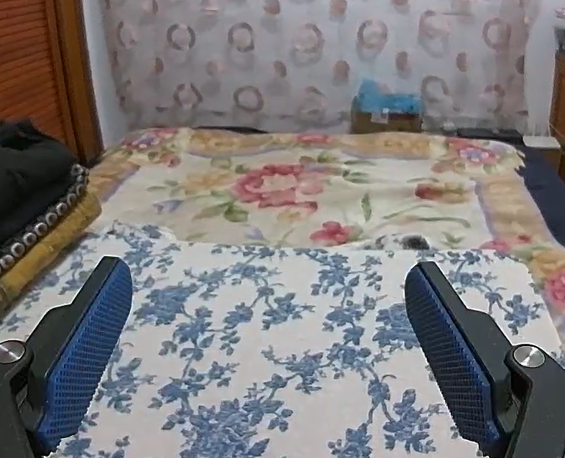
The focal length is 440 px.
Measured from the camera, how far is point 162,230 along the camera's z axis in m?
0.964

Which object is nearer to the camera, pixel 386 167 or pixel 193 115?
pixel 386 167

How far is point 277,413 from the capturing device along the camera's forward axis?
32.1 centimetres

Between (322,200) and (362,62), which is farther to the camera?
(362,62)

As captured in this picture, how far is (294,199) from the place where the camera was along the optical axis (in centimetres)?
117.4

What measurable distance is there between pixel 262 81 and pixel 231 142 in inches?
29.70

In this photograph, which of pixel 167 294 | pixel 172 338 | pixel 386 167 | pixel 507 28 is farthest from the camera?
pixel 507 28

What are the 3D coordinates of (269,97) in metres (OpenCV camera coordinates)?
(-0.066, -0.654, 2.153)

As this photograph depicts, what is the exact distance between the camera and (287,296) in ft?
1.432

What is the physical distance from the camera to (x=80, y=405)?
3.31 inches

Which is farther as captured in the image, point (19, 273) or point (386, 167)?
point (386, 167)

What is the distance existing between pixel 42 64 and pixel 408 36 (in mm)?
1591

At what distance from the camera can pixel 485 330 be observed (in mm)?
90

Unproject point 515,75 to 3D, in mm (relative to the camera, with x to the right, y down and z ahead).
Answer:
(1147, -700, 1848)

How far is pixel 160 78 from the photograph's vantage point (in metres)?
2.193

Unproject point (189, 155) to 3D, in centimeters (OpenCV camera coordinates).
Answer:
(-30.6, -23.8, 142.3)

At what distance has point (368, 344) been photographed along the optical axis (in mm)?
375

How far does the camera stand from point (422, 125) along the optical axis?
6.501 feet

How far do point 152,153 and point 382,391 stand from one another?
4.105ft

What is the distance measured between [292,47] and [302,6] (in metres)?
0.213

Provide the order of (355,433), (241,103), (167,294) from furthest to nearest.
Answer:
(241,103), (167,294), (355,433)

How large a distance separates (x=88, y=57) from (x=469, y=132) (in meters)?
2.034

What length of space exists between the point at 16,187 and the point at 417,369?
1.417 feet
